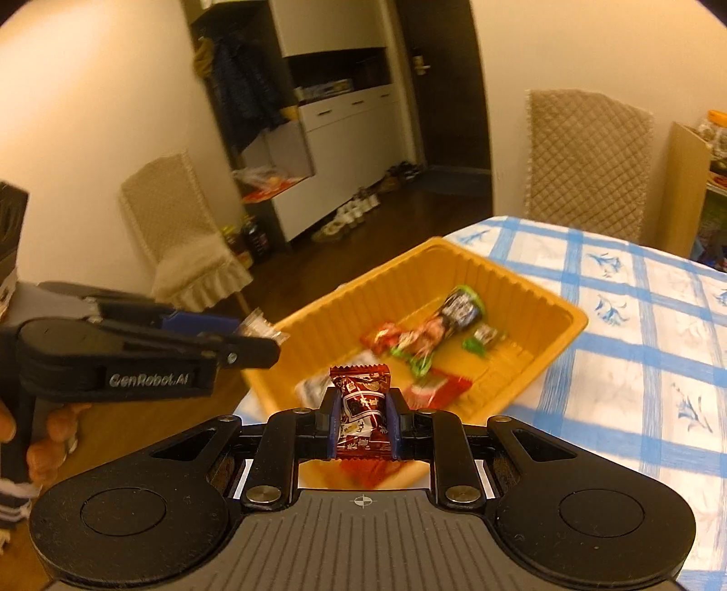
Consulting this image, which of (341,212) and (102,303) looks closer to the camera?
(102,303)

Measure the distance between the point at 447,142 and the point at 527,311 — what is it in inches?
116.46

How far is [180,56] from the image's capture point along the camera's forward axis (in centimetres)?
133.5

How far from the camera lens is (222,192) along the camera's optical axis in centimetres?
191.8

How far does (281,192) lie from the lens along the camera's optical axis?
6.362 feet

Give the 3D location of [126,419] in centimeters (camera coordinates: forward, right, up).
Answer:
(132.1, -117.1, -51.9)

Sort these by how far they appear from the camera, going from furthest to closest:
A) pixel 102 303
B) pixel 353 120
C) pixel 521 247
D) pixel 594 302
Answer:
pixel 353 120 > pixel 521 247 > pixel 594 302 > pixel 102 303

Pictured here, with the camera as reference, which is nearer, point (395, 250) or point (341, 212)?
point (395, 250)

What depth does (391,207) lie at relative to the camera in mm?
2429

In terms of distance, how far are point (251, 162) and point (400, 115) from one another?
1445 millimetres

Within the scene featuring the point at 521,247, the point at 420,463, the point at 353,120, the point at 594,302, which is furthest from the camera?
the point at 353,120

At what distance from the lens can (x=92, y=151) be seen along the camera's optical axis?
1170 millimetres

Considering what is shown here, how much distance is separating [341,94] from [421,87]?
916 mm

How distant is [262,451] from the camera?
0.072 m

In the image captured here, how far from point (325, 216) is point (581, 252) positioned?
2.039 metres

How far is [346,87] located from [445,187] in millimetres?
1154

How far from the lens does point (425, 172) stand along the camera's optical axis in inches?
114.16

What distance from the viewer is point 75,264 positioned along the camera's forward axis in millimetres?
1277

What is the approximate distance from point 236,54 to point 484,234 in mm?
1946

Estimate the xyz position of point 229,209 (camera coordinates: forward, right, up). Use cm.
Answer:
(200.3, -86.1, 67.7)

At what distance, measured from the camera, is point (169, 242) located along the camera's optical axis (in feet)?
5.254

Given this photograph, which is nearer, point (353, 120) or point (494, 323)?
point (494, 323)

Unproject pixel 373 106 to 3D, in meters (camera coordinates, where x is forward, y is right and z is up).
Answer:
(2.338, 0.081, 1.651)
